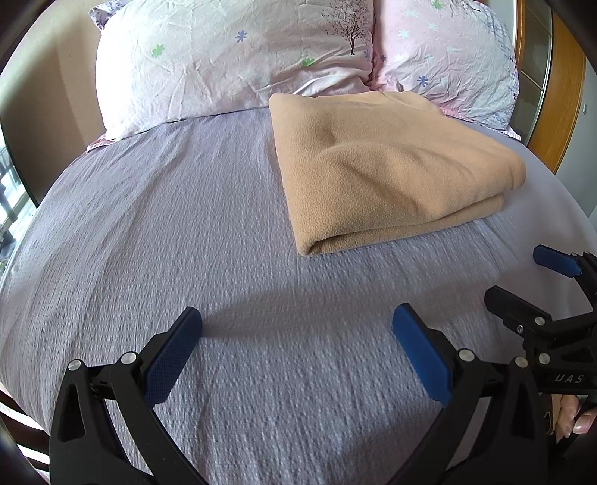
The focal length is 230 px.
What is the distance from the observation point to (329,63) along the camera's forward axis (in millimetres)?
293

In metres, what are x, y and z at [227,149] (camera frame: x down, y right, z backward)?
(-0.105, -0.077, -0.232)

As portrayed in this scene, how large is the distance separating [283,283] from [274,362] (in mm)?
44

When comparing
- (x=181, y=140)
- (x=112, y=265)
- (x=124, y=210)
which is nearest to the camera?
(x=112, y=265)

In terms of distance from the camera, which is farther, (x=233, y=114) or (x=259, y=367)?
(x=233, y=114)

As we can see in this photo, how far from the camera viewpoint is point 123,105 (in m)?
0.260

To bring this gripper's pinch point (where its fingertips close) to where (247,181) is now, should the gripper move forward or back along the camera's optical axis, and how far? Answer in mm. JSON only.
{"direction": "forward", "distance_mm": 57}

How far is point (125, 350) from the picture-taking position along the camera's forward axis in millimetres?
96

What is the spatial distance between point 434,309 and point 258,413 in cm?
10.9

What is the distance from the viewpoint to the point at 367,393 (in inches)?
3.42

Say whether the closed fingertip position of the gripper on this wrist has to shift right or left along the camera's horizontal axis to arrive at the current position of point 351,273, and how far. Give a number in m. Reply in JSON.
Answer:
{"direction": "right", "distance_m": 0.032}

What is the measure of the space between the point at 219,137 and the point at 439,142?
249 mm

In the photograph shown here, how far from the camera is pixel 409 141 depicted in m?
0.152

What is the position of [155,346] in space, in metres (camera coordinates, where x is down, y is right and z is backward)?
(0.040, -0.055, -0.072)

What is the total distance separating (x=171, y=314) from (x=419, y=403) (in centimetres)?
14.1

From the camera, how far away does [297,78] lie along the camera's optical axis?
30.4 centimetres

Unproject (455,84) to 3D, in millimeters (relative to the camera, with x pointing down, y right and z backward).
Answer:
(-336, 332, -303)

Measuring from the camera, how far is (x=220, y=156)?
0.224 metres

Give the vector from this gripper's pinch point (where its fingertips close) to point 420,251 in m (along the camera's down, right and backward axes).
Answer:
(-0.030, 0.084, -0.008)

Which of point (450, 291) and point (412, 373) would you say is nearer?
point (412, 373)

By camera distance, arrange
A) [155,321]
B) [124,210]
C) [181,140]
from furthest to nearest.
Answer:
[181,140]
[124,210]
[155,321]

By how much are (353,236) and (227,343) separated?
0.094 meters

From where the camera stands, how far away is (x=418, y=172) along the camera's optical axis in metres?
0.127

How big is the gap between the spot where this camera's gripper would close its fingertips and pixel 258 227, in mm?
58

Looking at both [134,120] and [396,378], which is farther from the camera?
[134,120]

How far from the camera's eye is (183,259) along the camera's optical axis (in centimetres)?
13.7

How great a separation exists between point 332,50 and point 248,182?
30.7cm
